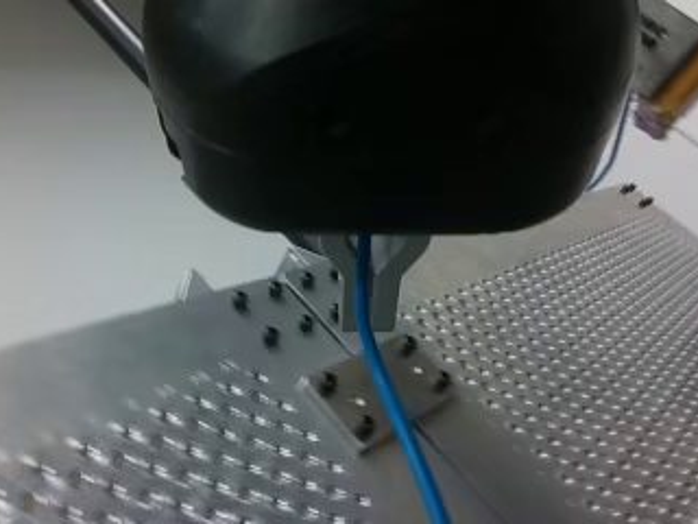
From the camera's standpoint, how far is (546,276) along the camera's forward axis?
23.91 inches

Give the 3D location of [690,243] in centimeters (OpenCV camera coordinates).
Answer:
(44.5, -2.4, 89.2)

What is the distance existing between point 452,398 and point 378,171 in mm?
345

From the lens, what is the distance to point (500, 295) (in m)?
0.54

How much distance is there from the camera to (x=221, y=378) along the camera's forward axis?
33.2 cm

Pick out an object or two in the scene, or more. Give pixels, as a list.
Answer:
- blue cable (391, 402)

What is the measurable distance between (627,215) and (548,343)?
0.41 meters

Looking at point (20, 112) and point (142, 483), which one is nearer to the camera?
point (142, 483)

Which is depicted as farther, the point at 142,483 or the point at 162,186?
the point at 162,186

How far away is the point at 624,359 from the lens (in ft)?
1.82

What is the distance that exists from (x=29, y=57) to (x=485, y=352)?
0.41 metres

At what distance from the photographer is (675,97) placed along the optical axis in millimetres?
223

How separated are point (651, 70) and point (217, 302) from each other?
0.805 ft

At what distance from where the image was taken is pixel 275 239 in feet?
1.72

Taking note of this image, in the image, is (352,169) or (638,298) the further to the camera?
(638,298)

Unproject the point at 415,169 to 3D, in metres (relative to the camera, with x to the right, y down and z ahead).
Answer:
(0.008, -0.011, 0.083)

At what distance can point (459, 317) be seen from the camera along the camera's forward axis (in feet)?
1.59

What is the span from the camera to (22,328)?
30.8 centimetres
